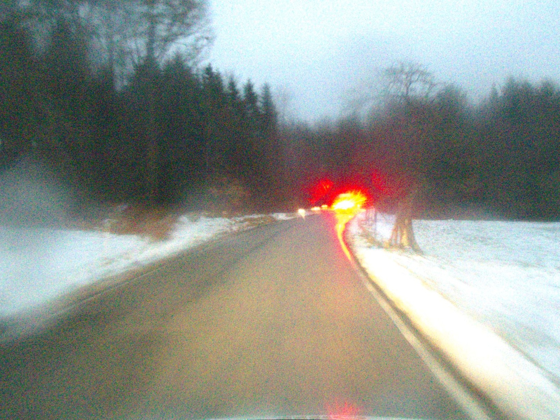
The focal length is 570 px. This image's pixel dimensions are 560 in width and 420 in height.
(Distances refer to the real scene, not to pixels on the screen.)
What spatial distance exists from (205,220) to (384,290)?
32.7 meters

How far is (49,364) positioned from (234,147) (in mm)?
71400

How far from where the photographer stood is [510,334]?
726cm

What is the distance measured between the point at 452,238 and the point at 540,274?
14.0 metres

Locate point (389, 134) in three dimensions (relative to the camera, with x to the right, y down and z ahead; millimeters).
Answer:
(4972, -3259, 25495)

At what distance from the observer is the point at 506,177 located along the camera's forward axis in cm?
6527

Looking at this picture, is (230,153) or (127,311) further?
(230,153)

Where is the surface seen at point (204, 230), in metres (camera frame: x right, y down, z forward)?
(-4.56, 1.16, 34.31)

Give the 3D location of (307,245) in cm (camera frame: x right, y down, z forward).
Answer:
(104, 127, 2106)

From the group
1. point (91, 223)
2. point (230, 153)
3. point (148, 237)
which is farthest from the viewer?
point (230, 153)

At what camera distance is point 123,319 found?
8.25 meters

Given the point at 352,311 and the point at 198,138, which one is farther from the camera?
the point at 198,138

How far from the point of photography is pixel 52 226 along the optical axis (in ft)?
115

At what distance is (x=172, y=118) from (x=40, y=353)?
70.0m

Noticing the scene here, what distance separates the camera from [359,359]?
583 cm

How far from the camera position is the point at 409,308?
8.86 meters

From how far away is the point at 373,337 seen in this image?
6821 mm

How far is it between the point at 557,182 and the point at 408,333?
1781 inches

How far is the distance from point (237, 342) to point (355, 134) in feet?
64.3

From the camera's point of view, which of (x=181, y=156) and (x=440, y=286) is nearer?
(x=440, y=286)

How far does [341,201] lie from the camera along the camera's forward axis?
73.9 metres

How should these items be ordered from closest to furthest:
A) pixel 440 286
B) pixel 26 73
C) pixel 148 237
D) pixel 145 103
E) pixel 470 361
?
pixel 470 361, pixel 440 286, pixel 148 237, pixel 26 73, pixel 145 103

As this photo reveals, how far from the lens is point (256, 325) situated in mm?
7416
